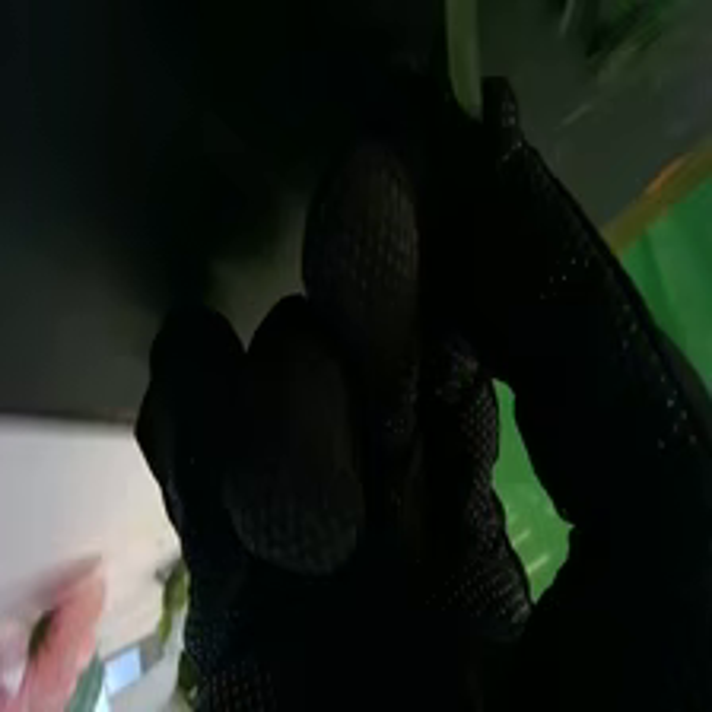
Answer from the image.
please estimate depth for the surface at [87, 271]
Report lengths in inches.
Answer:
Approximately 3.8 in.
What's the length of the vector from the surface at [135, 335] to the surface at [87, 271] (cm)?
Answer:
I get 2.4 cm.
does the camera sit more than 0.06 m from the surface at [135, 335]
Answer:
yes
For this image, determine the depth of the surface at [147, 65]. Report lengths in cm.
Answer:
I'd say 7.4 cm.
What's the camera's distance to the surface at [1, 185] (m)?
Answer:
The surface at [1, 185] sits about 0.075 m away.
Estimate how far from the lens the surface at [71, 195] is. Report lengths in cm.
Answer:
Roughly 8.3 cm.
